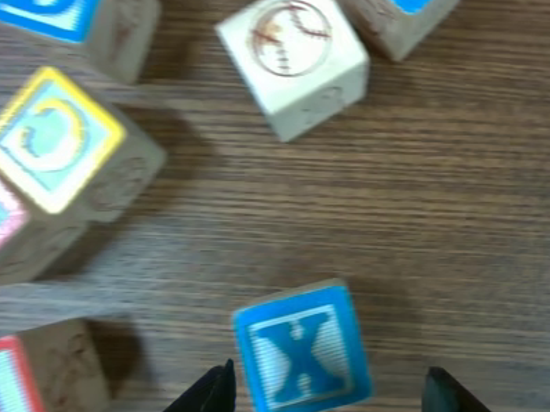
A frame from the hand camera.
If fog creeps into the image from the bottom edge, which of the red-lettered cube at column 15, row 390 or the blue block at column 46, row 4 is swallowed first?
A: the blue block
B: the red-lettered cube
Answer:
B
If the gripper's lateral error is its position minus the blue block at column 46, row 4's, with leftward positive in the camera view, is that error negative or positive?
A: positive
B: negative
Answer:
B
